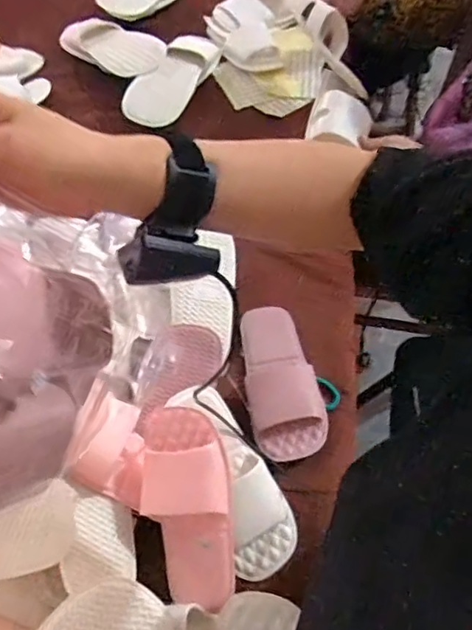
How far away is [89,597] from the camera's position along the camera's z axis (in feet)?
1.805

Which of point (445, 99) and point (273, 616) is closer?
point (273, 616)

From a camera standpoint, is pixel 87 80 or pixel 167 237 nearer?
pixel 167 237

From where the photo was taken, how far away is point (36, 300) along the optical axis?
31.1 cm

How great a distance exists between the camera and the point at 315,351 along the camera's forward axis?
0.833 meters

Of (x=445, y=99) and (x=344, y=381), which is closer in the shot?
(x=344, y=381)

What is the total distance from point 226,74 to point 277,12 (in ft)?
0.698

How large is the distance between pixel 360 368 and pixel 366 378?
0.017 metres

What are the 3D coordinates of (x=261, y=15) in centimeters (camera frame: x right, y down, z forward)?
(5.2, -64.5, 126.4)

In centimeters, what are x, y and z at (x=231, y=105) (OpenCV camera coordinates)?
(-1.1, -42.2, 117.1)

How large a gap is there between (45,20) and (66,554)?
51.51 inches

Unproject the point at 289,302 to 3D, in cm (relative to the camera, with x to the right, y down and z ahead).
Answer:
(7.8, -1.6, 85.5)

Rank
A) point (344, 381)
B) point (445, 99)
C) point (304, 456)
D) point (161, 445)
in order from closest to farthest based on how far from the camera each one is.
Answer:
1. point (161, 445)
2. point (304, 456)
3. point (344, 381)
4. point (445, 99)

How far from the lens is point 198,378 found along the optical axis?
2.464 ft

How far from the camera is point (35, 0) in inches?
54.89

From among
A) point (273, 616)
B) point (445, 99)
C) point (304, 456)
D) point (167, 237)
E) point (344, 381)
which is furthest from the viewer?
point (445, 99)

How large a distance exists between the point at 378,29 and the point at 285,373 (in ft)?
2.887

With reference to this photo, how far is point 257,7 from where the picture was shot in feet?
4.159

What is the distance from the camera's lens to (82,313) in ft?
1.317

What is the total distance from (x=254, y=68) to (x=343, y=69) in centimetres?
23.4

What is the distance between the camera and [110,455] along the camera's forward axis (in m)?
0.664

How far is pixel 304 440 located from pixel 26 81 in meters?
0.941

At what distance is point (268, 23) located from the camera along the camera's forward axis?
1270 millimetres
